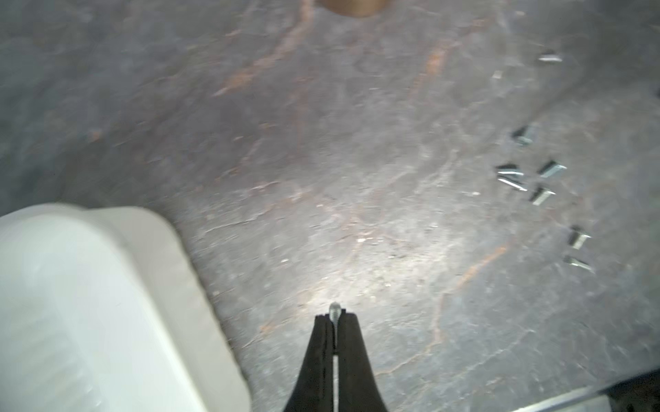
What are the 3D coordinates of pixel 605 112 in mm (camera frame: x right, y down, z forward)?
(238, -72, 200)

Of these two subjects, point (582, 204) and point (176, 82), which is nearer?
point (176, 82)

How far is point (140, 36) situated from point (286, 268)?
8.45 inches

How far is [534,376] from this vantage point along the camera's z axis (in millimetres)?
229

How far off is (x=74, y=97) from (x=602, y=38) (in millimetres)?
442

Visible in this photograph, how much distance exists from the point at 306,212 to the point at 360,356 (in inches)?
5.60

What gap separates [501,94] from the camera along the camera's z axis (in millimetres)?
196

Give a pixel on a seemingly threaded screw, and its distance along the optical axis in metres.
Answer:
(334, 308), 0.095 metres

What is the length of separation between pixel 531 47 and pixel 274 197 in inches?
9.74

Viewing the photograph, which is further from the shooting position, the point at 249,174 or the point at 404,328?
the point at 404,328

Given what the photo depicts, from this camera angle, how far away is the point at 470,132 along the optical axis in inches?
7.85

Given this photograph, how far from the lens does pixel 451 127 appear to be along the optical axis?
199 mm

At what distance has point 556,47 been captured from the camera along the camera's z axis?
0.19 metres

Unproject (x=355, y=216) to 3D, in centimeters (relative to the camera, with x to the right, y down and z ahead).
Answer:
(2.1, 1.4, 20.6)

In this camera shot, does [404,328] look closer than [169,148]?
No

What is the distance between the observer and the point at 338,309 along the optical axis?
0.09 meters

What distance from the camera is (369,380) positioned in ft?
0.20

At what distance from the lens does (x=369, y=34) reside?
188 mm
